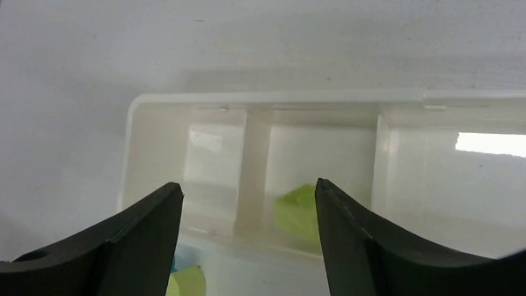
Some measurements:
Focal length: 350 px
With the long white plastic tray at pixel column 449, row 167 as the goal, is the required motion of the pale yellow-green lego at pixel column 185, row 295 to the left or to the right in the image?

right

Moving the long white plastic tray at pixel column 449, row 167 toward the pale yellow-green lego at pixel column 185, row 295: up or down, as seen in the picture?

down

